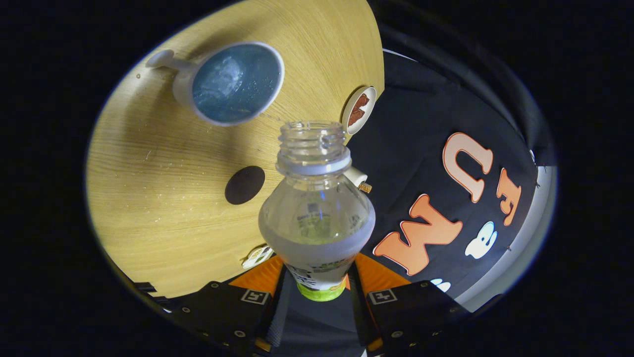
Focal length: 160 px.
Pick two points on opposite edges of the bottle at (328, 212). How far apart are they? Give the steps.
Physical size ≈ 5.9 cm
Edges: (268, 197), (374, 224)
Size in the image = sqrt((374 - 268)^2 + (224 - 197)^2) = 109 px
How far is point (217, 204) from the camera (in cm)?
28.6
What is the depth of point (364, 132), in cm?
66.4
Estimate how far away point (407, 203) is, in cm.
58.0
